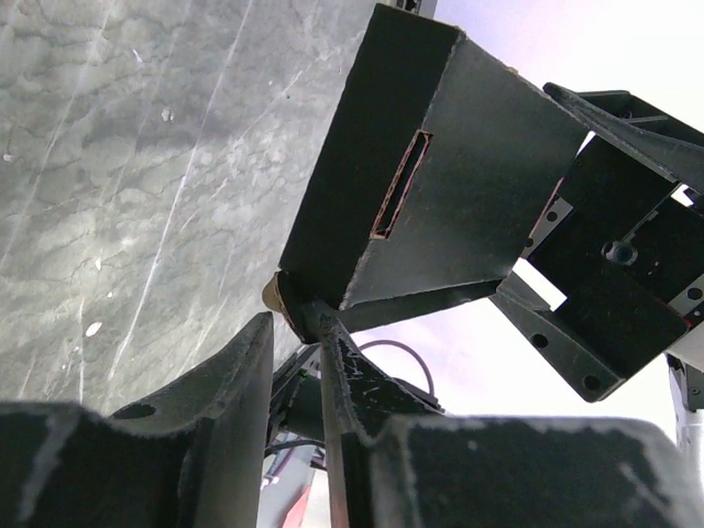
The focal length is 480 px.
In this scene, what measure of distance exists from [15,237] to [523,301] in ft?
0.741

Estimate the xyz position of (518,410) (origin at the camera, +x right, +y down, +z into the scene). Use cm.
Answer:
(25.3, 22.5, 74.2)

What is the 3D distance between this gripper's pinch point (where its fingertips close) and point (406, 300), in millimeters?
49

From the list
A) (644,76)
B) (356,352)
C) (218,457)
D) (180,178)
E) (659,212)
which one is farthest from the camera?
(644,76)

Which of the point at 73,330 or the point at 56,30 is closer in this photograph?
the point at 56,30

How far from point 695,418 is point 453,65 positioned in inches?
13.89

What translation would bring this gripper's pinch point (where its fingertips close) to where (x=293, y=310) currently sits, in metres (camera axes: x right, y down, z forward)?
(0.000, -0.004, -0.007)

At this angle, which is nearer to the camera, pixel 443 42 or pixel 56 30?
pixel 443 42

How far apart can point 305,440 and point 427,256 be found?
414mm

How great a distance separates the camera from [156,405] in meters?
0.076

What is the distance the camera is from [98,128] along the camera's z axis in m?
0.163

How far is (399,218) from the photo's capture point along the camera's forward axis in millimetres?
135

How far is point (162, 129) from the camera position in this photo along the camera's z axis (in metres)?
0.197

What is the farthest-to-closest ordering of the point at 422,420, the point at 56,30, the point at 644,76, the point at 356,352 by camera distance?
the point at 644,76 > the point at 56,30 > the point at 356,352 > the point at 422,420

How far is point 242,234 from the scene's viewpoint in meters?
0.303

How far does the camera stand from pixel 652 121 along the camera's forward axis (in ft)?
0.762

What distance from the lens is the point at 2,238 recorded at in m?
0.138

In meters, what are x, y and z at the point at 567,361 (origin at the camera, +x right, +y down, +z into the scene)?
(0.113, 0.051, 0.257)

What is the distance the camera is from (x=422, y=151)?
0.126 m

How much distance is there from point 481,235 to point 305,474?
0.709 metres

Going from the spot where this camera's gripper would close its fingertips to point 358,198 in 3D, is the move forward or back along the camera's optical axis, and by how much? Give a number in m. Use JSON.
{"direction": "back", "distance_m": 0.018}

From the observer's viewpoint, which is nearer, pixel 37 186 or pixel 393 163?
pixel 393 163

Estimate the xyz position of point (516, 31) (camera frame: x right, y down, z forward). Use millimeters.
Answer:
(215, -307, 641)

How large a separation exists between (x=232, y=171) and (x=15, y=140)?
0.452 ft

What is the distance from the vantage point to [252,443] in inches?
4.08

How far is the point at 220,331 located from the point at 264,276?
6.4cm

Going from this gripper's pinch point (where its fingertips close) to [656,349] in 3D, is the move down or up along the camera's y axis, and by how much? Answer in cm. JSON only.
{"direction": "down", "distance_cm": 2.4}
